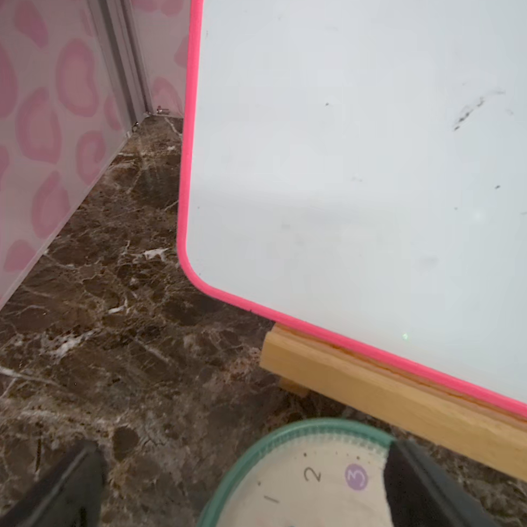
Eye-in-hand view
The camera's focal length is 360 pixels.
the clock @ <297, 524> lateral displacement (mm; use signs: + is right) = 23
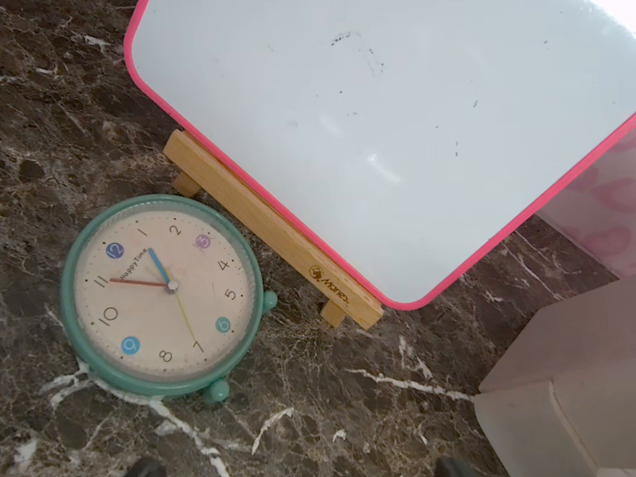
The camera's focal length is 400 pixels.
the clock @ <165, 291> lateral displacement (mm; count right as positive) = -86
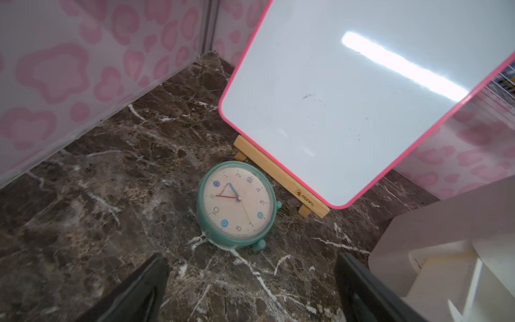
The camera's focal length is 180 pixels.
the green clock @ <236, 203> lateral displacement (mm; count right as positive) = -23
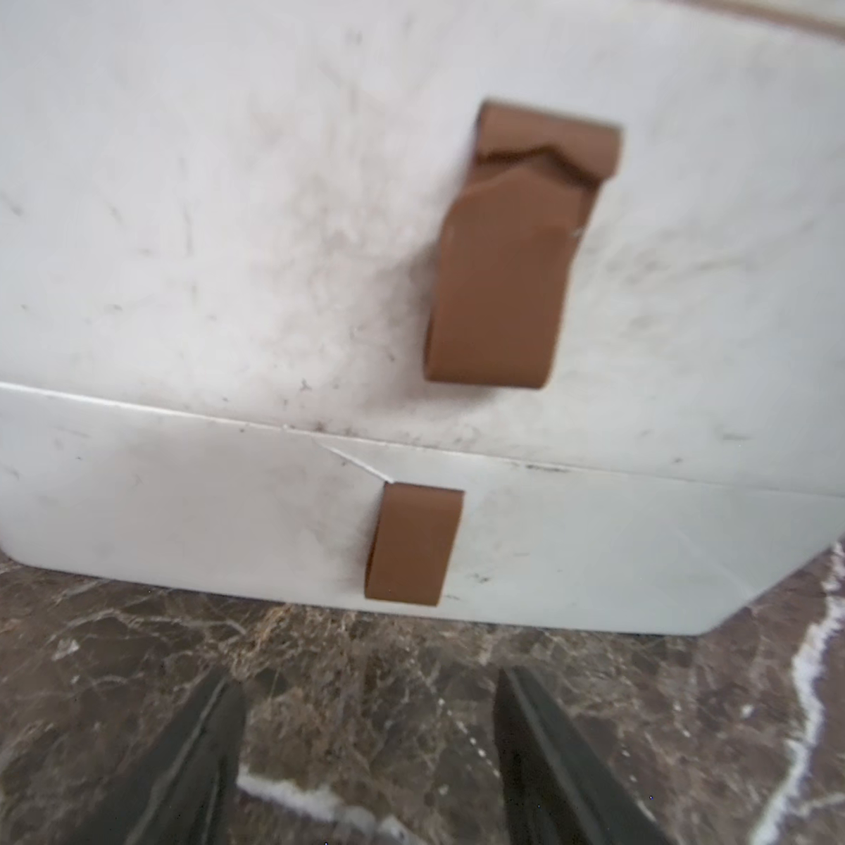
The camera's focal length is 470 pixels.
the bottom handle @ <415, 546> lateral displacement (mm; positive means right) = 12
